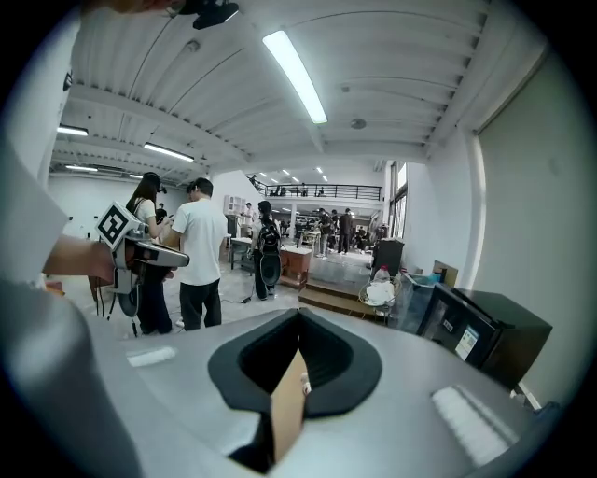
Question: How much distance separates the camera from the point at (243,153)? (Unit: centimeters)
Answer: 299.1 cm

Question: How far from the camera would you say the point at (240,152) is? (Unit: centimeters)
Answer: 289.2 cm

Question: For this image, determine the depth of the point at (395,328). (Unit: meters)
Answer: 1.314 m

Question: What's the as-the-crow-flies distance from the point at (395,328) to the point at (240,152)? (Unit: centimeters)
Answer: 429.2 cm

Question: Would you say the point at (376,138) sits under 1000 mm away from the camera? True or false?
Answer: false

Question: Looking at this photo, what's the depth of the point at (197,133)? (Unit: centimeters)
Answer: 188.9 cm

